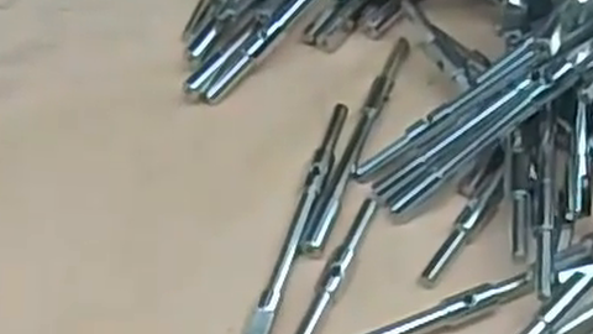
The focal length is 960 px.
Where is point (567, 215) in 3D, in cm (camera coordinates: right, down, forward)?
(10.3, 1.8, 36.0)

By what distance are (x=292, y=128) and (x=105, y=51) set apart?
0.092 metres

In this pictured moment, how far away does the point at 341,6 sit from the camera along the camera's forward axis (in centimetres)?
44.0

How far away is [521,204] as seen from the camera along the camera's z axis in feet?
1.156

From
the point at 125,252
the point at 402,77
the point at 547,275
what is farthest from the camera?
the point at 402,77

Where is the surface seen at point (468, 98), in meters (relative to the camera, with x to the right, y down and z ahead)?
(0.068, -0.027, 0.376)

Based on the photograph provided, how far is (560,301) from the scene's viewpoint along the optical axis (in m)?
0.331

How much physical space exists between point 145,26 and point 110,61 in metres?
0.024

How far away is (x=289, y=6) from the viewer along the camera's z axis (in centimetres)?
42.6

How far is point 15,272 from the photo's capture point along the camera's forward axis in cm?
37.3

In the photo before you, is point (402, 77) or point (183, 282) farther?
point (402, 77)

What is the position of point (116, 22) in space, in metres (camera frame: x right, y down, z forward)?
(-0.081, -0.065, 0.439)

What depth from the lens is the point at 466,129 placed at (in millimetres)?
375

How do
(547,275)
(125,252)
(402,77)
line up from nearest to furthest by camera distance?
(547,275), (125,252), (402,77)

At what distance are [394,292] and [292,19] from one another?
134 millimetres

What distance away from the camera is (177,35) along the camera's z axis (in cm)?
43.7

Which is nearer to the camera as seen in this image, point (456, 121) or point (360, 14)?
point (456, 121)

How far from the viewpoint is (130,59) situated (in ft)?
1.408

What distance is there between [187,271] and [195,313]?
18 millimetres

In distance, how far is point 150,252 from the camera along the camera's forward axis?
0.376 metres

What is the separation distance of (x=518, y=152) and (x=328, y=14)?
11.9cm

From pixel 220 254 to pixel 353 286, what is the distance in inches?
2.09
